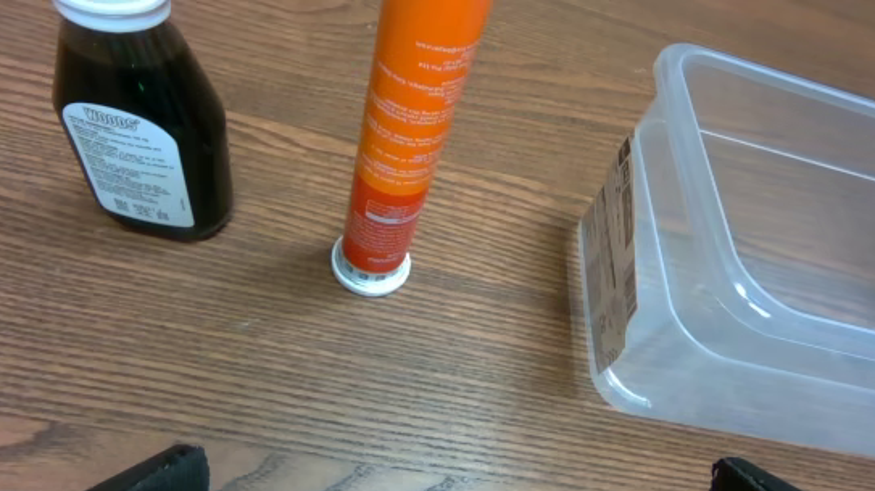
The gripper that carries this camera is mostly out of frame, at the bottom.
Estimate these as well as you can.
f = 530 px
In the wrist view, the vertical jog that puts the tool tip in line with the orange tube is 7 cm up.
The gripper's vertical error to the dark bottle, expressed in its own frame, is 5 cm up.
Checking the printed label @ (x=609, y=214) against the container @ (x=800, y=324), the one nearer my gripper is the container.
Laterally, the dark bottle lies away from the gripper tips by 10 cm to the left.
